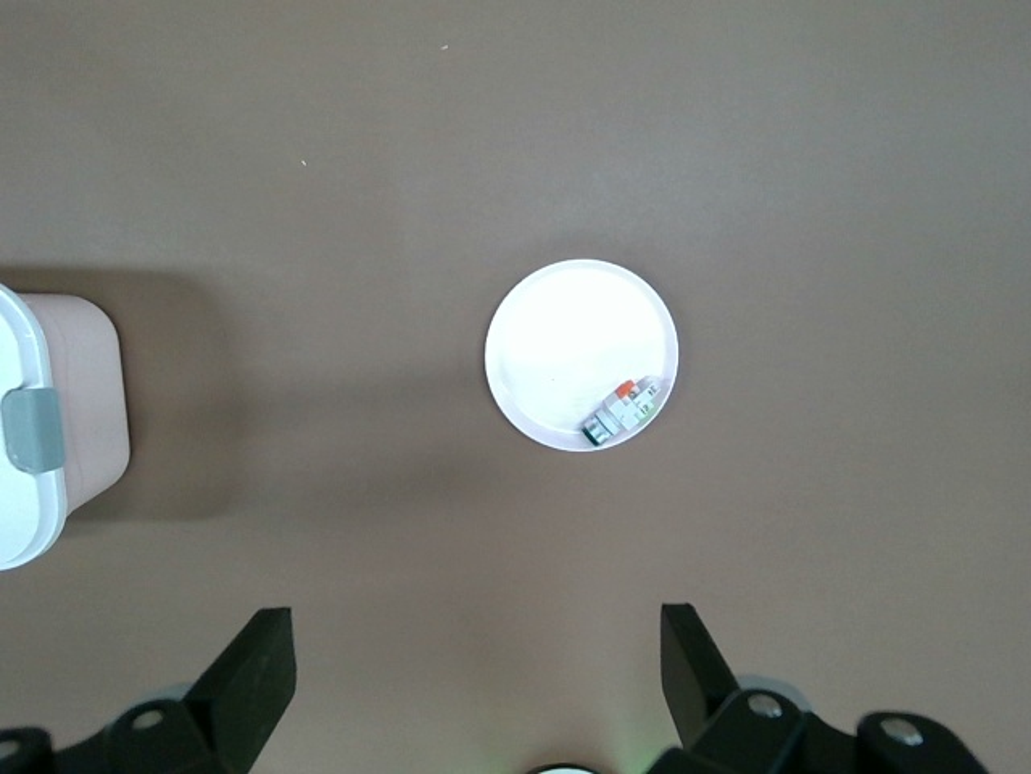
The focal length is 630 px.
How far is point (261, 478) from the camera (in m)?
0.640
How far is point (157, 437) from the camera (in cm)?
63.3
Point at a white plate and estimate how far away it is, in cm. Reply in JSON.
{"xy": [582, 329], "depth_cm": 60.3}
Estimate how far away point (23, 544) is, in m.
0.492
